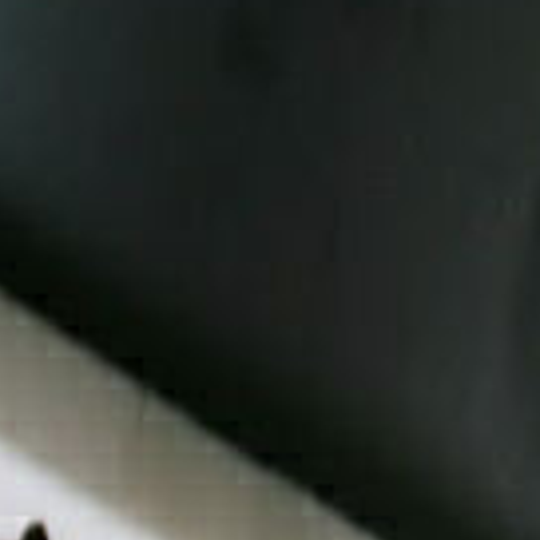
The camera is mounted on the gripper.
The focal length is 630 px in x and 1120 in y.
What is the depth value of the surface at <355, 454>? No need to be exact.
0.18 metres.
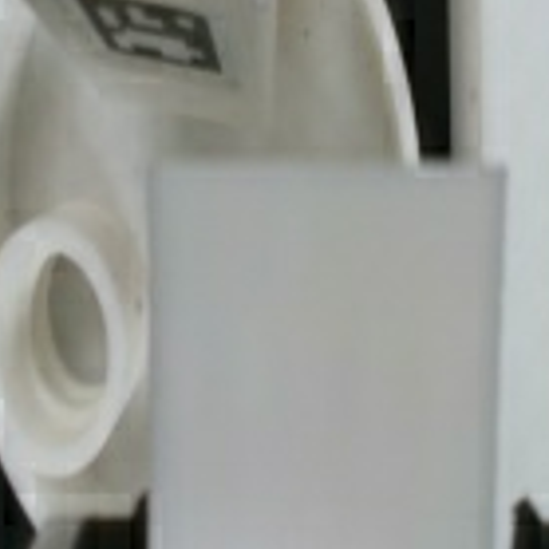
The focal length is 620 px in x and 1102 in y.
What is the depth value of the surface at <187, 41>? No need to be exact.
0.10 metres.
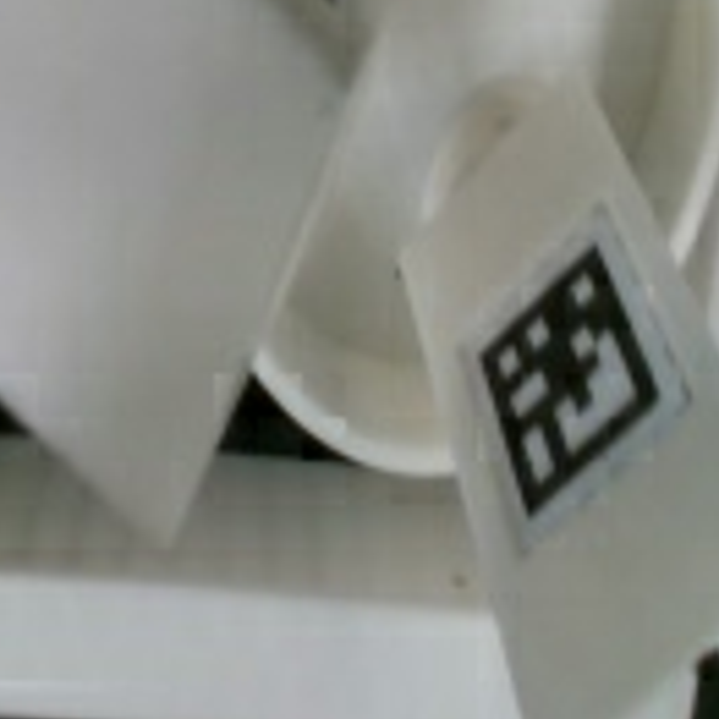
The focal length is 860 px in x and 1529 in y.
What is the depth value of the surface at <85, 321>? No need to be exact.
0.08 metres.
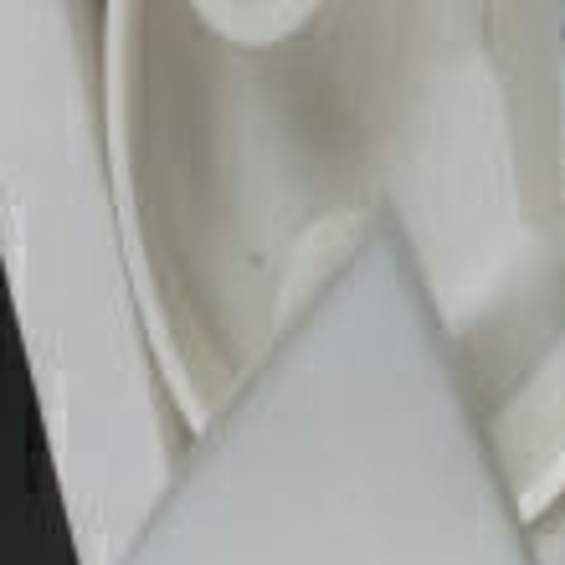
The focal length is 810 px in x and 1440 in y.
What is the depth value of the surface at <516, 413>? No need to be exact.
0.17 metres.
